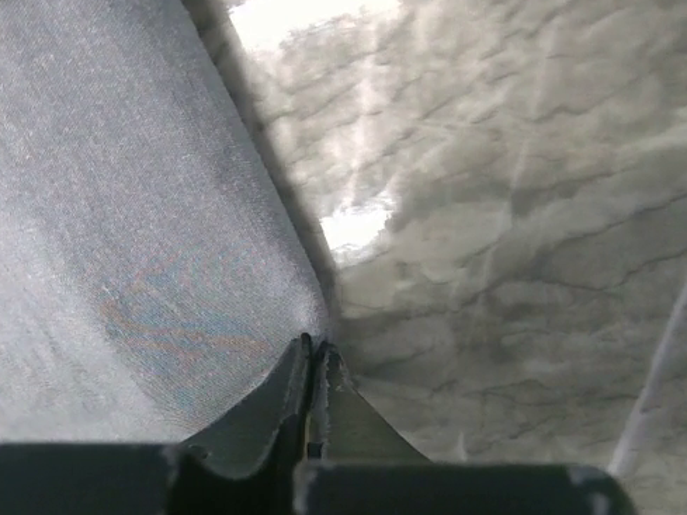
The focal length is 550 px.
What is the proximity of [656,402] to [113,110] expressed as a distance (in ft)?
0.457

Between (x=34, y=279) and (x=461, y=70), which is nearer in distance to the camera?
(x=461, y=70)

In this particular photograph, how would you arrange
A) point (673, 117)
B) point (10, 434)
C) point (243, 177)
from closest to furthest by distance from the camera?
point (673, 117) → point (243, 177) → point (10, 434)

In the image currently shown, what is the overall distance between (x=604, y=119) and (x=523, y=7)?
2.7 centimetres

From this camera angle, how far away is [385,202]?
0.130 m

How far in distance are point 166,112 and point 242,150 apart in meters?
0.018

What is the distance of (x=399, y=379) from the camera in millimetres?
148

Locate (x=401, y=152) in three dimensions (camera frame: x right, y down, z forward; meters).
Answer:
(0.013, -0.023, 0.124)

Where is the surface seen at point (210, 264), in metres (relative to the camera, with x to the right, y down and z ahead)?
(-0.033, 0.002, 0.135)

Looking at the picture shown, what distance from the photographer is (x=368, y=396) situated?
15.4 centimetres

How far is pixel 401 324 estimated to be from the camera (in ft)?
0.463

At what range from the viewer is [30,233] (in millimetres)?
137

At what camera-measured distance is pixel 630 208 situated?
11.3cm

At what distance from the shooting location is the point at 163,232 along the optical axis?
0.131 meters

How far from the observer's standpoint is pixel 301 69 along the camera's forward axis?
124mm

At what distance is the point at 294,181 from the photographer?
0.135m

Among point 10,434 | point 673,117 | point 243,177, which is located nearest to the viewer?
point 673,117

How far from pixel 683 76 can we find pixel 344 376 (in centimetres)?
8.5

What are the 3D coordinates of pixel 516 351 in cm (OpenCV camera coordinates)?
(4.2, 2.3, 13.3)

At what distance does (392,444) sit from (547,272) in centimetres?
6.3

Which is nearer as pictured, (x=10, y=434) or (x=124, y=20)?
(x=124, y=20)
